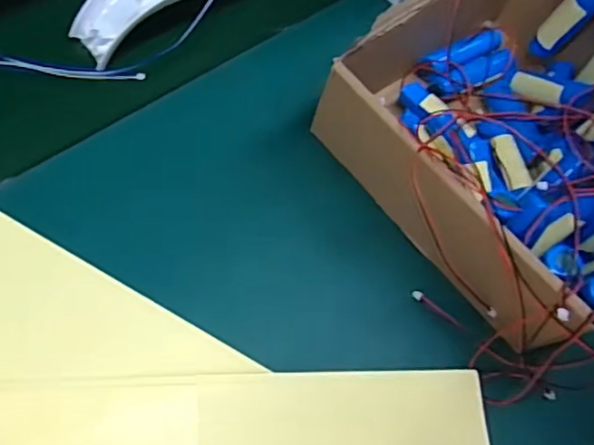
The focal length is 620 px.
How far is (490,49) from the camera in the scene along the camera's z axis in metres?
0.488

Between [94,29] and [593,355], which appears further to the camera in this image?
[94,29]

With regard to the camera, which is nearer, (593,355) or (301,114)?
(593,355)

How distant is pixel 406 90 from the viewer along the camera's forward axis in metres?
0.449

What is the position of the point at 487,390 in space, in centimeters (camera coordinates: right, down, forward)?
(10.4, 9.5, 37.6)

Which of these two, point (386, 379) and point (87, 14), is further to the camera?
point (87, 14)

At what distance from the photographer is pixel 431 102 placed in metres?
0.449

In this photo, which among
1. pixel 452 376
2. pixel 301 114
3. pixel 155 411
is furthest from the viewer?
pixel 301 114

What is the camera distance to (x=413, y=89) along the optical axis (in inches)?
17.64

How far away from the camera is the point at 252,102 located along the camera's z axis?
0.428m

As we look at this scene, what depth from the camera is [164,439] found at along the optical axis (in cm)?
33.3

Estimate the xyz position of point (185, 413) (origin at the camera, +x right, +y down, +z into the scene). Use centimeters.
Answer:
(-6.4, 10.6, 33.9)

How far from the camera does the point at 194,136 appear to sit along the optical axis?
412 mm

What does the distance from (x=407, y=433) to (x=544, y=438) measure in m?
0.080

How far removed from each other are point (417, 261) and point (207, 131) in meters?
0.160

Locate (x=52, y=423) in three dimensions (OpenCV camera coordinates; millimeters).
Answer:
(-136, 111, 324)

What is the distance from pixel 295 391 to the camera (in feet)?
1.164

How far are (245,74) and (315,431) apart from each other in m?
0.240

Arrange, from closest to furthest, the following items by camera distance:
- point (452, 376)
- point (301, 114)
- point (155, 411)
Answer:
point (155, 411) < point (452, 376) < point (301, 114)

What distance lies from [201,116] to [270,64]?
0.063 metres

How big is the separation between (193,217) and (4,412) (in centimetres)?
16.1

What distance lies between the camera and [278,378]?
0.356 m

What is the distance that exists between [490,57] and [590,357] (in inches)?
9.52
